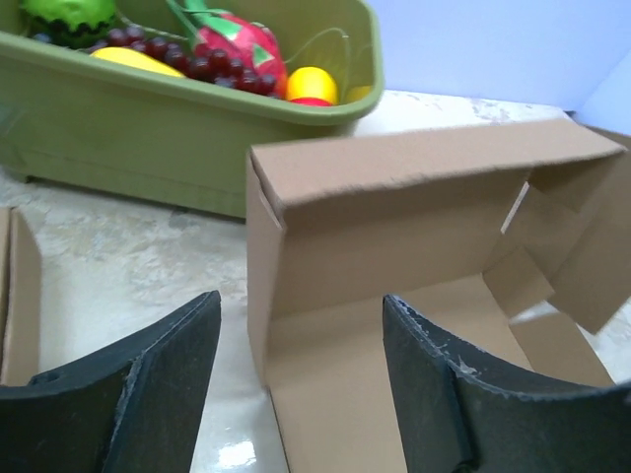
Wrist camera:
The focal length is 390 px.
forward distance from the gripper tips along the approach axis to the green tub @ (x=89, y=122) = 18.4 cm.
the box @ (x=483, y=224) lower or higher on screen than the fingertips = Higher.
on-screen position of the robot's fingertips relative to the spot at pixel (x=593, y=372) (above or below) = Above.
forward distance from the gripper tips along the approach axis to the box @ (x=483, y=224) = 17.3 cm.
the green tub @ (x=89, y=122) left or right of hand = Left.
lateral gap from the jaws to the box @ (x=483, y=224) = 16.4 cm right.
